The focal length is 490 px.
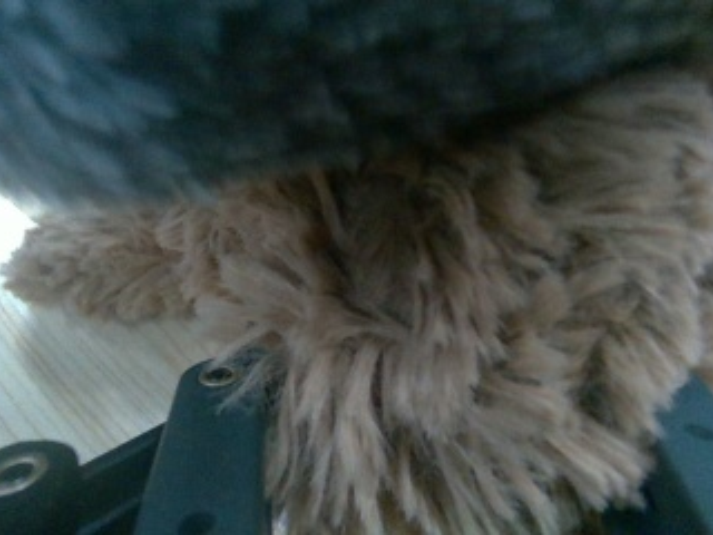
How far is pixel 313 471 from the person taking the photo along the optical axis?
0.063 m

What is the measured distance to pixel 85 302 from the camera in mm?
147

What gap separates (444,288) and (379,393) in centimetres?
1.7

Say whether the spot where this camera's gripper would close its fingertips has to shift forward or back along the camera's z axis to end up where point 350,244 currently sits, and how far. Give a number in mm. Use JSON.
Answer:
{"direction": "back", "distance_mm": 40}

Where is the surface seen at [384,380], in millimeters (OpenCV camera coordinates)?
(4, 15, 65)

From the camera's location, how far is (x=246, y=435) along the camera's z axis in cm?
6.1

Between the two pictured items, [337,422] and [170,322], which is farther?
[170,322]

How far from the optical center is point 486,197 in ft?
0.216

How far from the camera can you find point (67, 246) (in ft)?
0.460

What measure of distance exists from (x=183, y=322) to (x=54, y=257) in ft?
0.132

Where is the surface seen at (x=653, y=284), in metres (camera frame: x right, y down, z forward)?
(0.040, 0.002, 0.064)

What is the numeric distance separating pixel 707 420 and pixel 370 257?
49 millimetres

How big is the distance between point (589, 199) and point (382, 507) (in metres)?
0.049

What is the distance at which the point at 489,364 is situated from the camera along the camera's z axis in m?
0.063

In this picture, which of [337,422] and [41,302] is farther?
[41,302]

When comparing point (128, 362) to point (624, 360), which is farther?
point (128, 362)

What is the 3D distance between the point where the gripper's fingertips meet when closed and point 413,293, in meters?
0.045

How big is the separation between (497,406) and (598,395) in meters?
0.013

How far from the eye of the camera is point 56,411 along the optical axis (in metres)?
0.136

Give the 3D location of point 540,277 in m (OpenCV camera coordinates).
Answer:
(0.025, 0.001, 0.065)

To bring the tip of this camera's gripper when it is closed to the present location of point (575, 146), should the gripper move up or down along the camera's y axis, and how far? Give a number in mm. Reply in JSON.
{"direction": "up", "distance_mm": 23}

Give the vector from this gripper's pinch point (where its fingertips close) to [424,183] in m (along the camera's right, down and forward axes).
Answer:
(-0.002, -0.018, -0.044)

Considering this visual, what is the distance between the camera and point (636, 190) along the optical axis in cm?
6.4

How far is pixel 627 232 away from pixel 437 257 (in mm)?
26

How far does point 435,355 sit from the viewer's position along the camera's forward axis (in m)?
0.064
